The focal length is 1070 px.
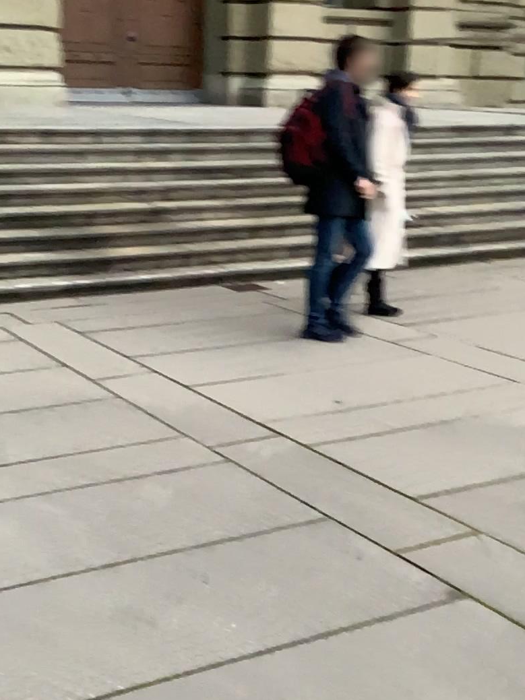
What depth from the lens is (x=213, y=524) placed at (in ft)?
12.6

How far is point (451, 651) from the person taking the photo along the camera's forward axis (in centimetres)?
299

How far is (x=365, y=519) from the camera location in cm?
394

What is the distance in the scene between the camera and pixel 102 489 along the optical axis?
413 cm

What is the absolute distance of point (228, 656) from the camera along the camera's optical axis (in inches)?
115

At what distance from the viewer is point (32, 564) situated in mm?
3446

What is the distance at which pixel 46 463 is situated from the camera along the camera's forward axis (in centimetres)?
438

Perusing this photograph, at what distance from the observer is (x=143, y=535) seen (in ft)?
12.2

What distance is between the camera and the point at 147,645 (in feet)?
9.72

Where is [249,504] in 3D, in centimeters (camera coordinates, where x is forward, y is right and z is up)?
(403, -5, -59)
